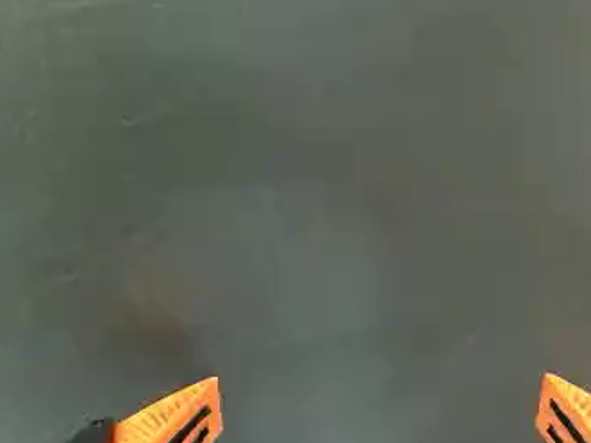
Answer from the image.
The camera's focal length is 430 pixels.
Give me the depth of pixel (38, 258). -> ~17.5 centimetres
what is distance of pixel (45, 233) to the camera -> ~17.2 centimetres
Find how much deeper pixel (443, 440) is than pixel (245, 270) in this image. -> ~11.9 centimetres
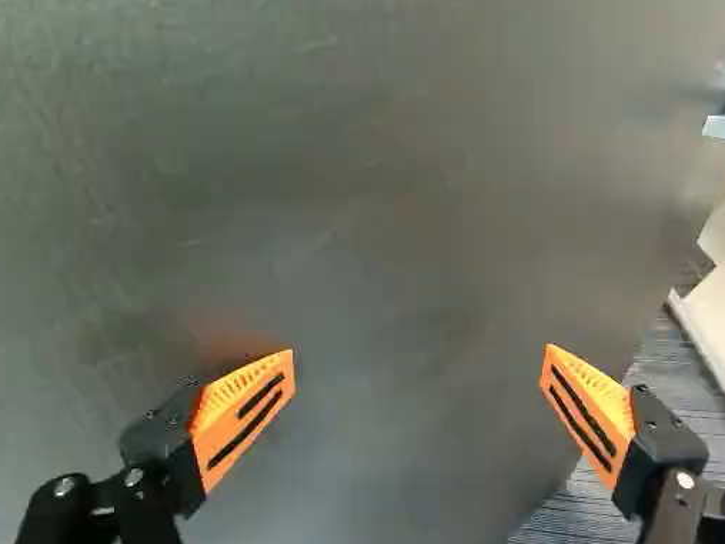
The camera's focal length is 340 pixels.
Give me the depth of pixel (588, 533). -> ~78.1 centimetres
what is distance of pixel (271, 401) to the camera -> ~17.7 centimetres
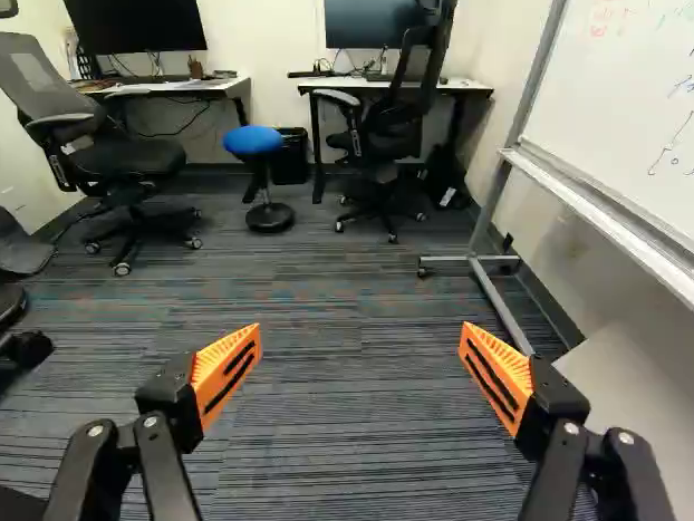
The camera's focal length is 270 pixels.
Give me the depth of pixel (315, 340). -> ~114.2 centimetres
what is distance of pixel (528, 223) to the camera -> ~136.8 centimetres
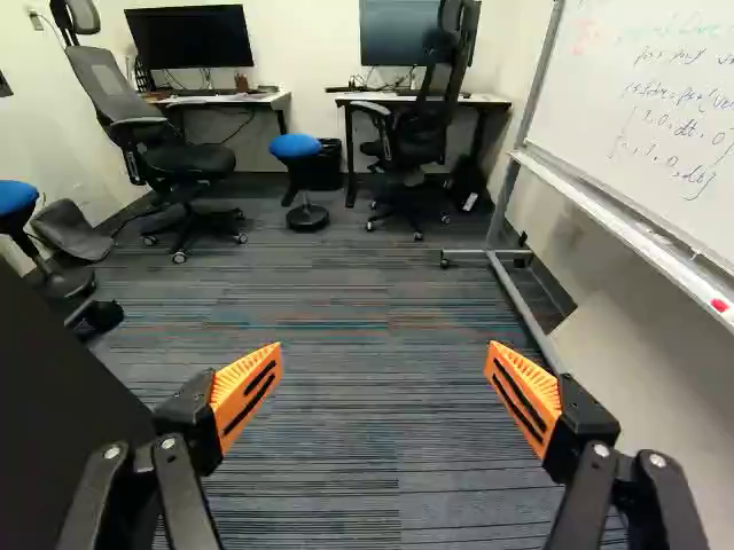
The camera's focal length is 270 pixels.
Give me the depth of pixel (289, 510). -> ~78.4 centimetres
what is distance of pixel (227, 269) to the camera -> ~163.8 centimetres
